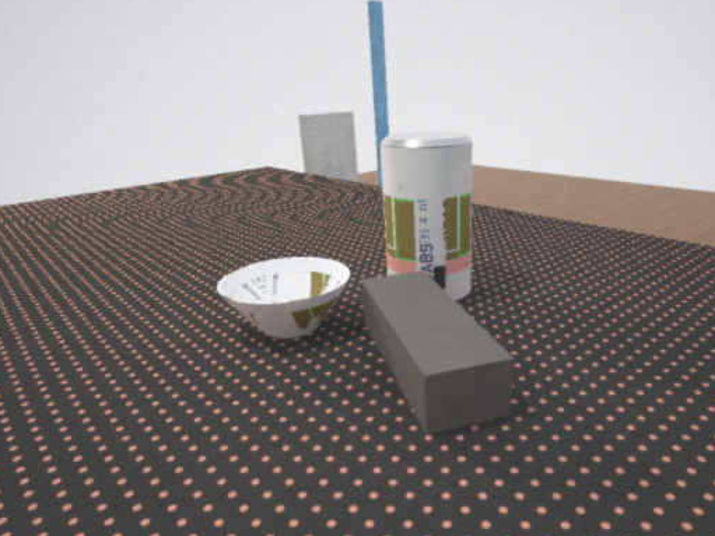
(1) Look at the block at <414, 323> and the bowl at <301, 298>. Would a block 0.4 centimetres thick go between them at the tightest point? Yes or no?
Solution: Yes.
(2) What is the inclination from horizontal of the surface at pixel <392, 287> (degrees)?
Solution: 0
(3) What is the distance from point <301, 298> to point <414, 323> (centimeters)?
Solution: 13.3
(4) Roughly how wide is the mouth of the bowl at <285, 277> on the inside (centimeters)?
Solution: 8.7
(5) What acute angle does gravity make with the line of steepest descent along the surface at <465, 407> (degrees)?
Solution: 0
